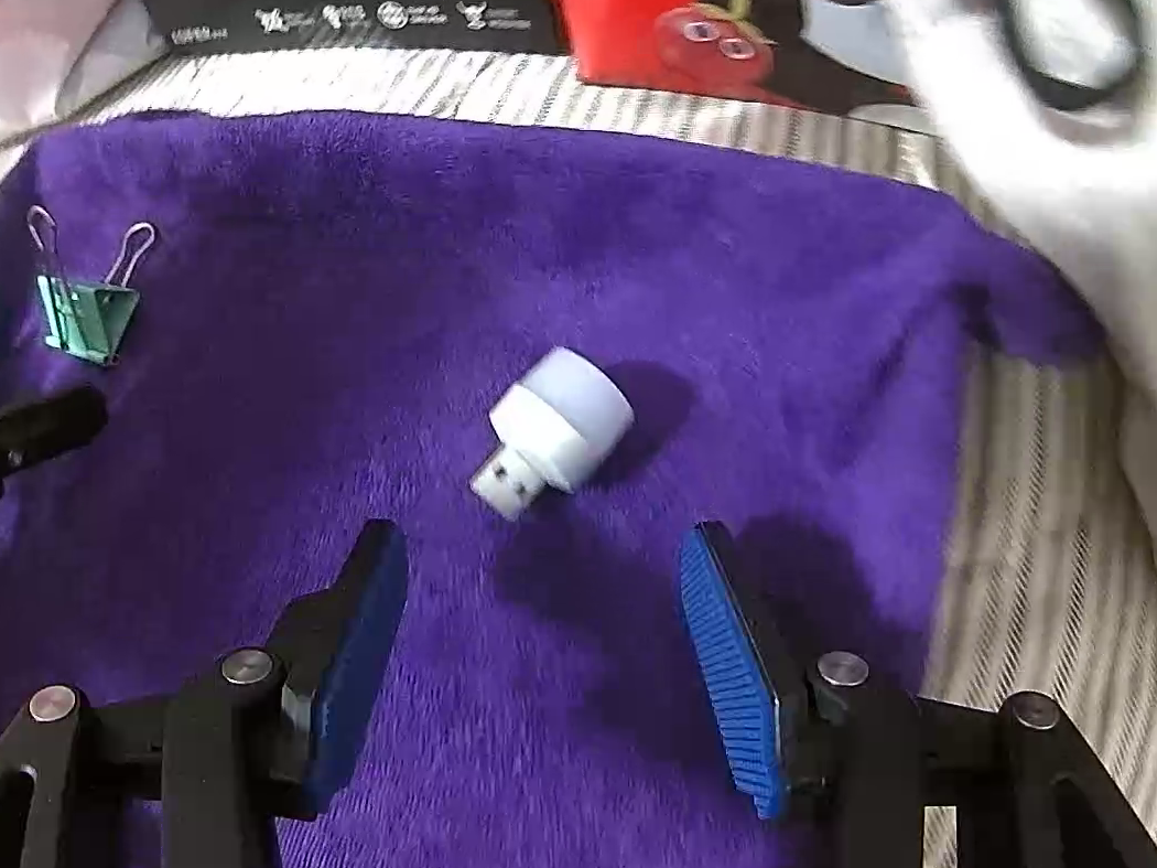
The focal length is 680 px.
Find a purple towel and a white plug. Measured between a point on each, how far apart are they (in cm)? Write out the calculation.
Purple towel: pixel (540, 859), depth ≈ 11.1 cm
White plug: pixel (564, 416), depth ≈ 13.3 cm
Difference across the image ≈ 9.1 cm
Depth difference = 13.3 - 11.1 = 2.2 cm
Total distance = √(difference across the image² + depth difference²) = √(9.1² + 2.2²) = 9.4 cm
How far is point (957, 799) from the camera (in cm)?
6.1
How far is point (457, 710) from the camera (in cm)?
12.9
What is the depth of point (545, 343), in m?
0.163
